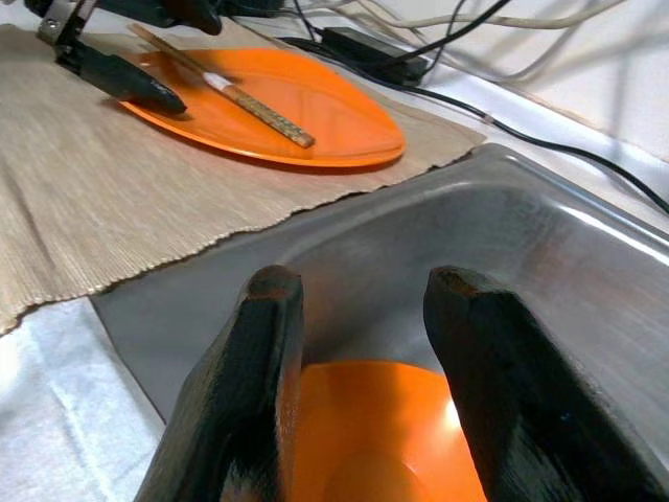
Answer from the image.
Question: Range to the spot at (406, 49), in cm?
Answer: 52.5 cm

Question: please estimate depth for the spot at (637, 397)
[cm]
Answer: 36.1 cm

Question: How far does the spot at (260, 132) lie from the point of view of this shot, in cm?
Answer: 30.9 cm

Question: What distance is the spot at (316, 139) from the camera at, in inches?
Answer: 12.5 in

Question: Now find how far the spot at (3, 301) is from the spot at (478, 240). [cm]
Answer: 34.3 cm

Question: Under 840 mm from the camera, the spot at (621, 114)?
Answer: Yes

